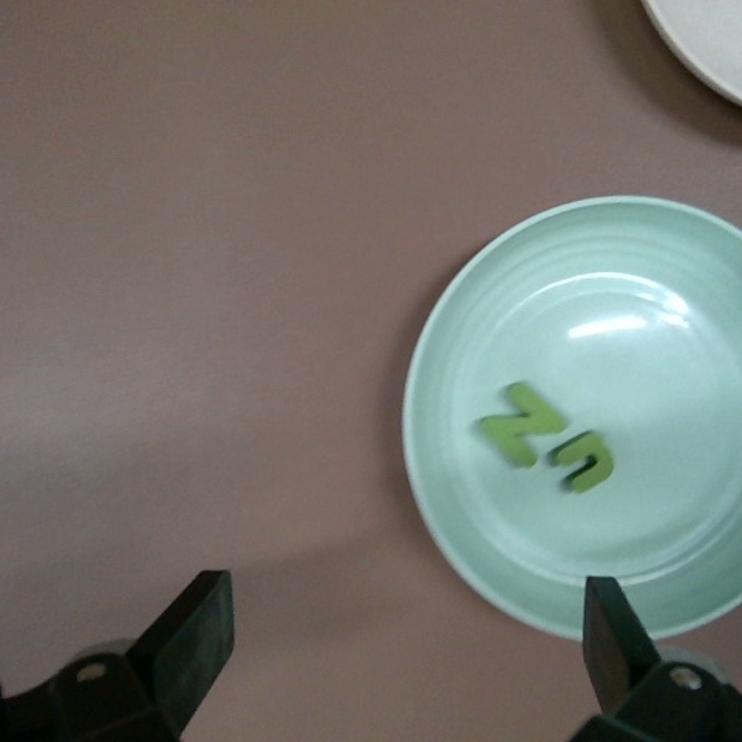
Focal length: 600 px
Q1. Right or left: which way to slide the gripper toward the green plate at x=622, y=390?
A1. right

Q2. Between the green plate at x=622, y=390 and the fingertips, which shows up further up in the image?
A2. the green plate at x=622, y=390

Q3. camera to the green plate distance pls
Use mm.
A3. 285

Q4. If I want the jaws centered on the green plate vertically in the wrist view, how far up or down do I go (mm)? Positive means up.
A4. 45

